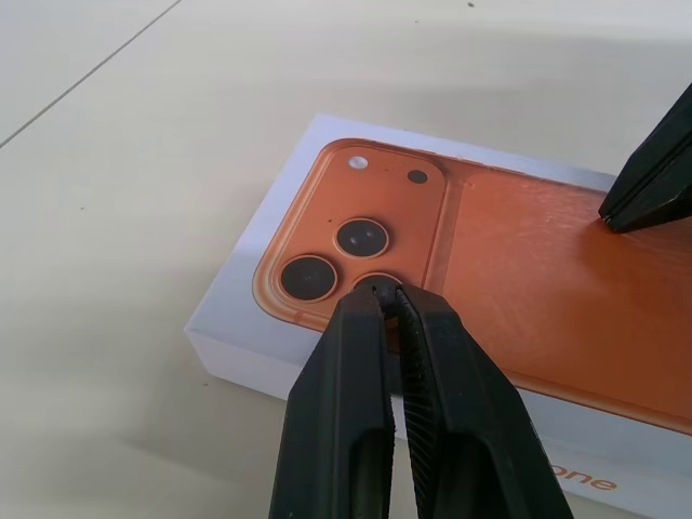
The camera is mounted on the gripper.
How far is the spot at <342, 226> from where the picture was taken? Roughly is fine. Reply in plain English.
The estimated depth of the spot at <342, 226> from the camera is 5 inches.
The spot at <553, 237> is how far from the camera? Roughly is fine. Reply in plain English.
The z-distance from the camera to the spot at <553, 237> is 5 inches.
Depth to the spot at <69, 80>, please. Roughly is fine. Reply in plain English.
The photo places the spot at <69, 80> at a depth of 9 inches.
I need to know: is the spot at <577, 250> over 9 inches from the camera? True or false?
False
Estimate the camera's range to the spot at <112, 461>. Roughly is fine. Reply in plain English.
The distance from the camera to the spot at <112, 461> is 4 inches.
